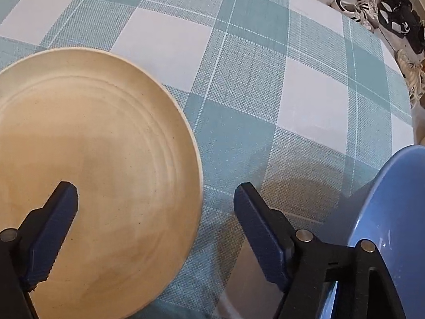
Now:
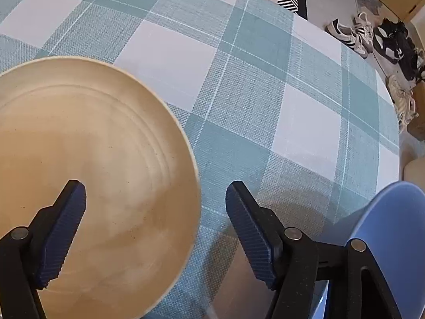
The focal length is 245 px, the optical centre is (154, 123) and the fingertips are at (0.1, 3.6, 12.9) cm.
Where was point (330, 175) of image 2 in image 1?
[341, 148]
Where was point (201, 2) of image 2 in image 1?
out of view
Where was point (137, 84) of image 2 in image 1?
[133, 68]
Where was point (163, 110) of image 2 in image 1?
[162, 93]
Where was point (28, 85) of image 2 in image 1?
[26, 80]
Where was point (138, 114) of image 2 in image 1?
[137, 99]
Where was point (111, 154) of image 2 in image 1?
[111, 140]
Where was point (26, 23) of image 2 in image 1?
[23, 23]
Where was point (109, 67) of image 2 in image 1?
[105, 54]
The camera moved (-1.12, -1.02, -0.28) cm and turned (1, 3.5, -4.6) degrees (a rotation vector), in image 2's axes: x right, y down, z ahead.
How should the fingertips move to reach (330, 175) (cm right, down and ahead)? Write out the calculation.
In image 1: (341, 148)
Lens distortion: too large to triangulate
Depth ≈ 18.1 cm
Right of the camera ≈ 16.3 cm
Down from the camera ≈ 4.8 cm
Offset = (right, down, depth) - fingertips = (16.3, 4.8, 18.1) - (0.1, 3.6, 12.9) = (16.2, 1.2, 5.2) cm
Between the fingers? no
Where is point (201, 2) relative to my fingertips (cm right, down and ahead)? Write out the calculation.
In image 1: out of view, so can't triangulate
Depth ≈ 24.2 cm
Right of the camera ≈ 5.1 cm
Down from the camera ≈ -13.3 cm
Offset = (right, down, depth) - fingertips = (5.1, -13.3, 24.2) - (0.1, 3.6, 12.9) = (5.0, -16.9, 11.3) cm
Between the fingers? no
